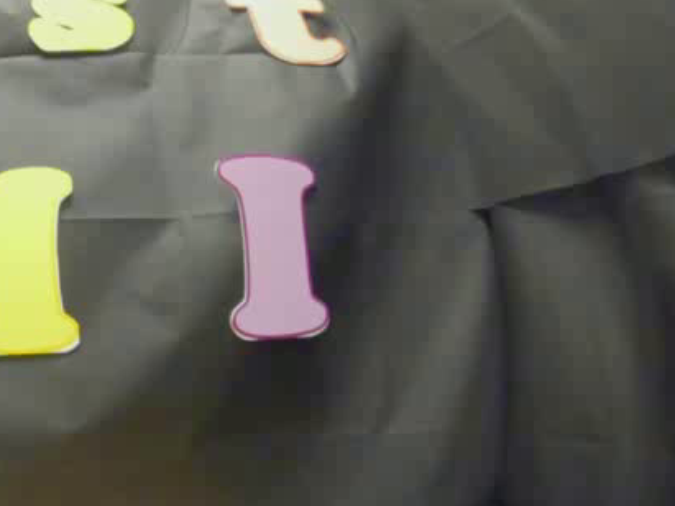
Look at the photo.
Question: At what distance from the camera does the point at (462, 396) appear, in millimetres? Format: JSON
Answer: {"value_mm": 843}

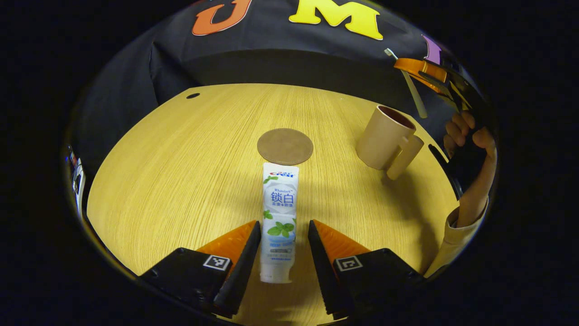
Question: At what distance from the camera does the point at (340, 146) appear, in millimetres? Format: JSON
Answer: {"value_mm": 257}

